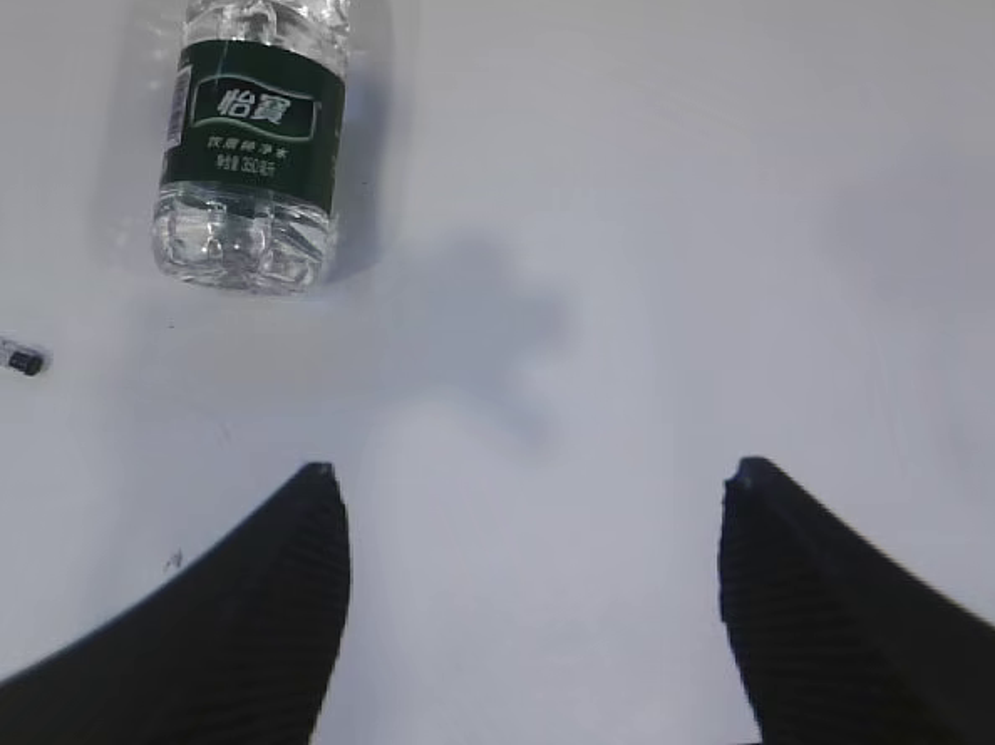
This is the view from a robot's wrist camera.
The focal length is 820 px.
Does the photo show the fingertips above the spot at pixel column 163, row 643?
yes

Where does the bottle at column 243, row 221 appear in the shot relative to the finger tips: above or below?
above

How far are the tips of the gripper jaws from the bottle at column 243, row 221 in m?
approx. 0.209 m

